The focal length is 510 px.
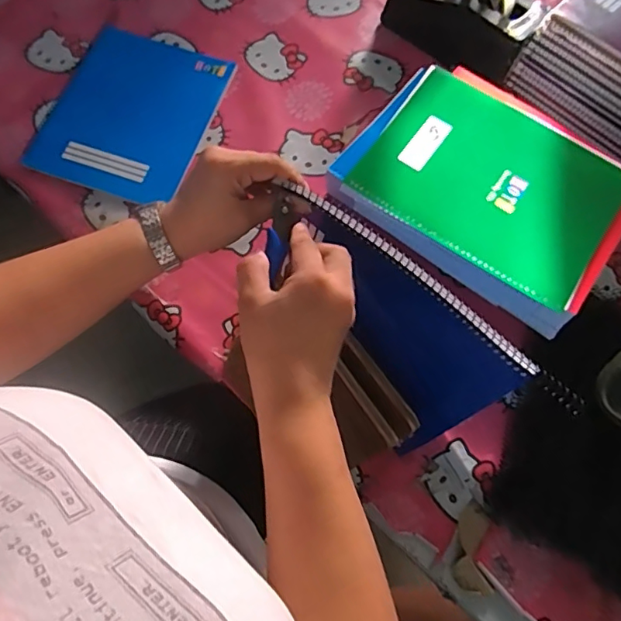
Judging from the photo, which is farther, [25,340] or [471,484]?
[471,484]

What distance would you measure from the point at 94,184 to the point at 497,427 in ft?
1.829

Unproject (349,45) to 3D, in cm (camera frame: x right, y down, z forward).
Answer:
(5.4, -37.8, 74.0)

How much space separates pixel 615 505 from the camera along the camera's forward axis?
521mm

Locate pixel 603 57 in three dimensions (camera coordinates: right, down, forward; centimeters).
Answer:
(34.1, -29.5, 62.8)

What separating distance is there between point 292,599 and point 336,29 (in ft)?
2.431

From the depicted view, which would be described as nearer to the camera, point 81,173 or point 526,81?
point 81,173

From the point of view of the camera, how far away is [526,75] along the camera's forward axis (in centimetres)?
70.7

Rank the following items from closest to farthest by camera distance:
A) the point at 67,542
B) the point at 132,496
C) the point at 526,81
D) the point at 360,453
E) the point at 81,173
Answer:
the point at 67,542, the point at 132,496, the point at 360,453, the point at 81,173, the point at 526,81

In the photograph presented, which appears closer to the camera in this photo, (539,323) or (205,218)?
(205,218)

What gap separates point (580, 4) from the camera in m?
0.640

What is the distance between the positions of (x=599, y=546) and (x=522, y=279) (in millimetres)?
270

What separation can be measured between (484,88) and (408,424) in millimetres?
401

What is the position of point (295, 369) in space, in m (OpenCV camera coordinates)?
(-0.010, 0.039, 0.335)

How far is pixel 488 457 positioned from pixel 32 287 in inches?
18.64

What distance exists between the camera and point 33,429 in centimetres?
25.2

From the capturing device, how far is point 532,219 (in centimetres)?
55.0

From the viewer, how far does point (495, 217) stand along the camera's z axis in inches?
21.59

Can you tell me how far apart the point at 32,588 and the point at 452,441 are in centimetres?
45.2

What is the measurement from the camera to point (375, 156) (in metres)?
0.557

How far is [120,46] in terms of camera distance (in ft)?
2.326

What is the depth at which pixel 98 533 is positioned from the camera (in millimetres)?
229

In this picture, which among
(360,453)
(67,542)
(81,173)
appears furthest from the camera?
(81,173)
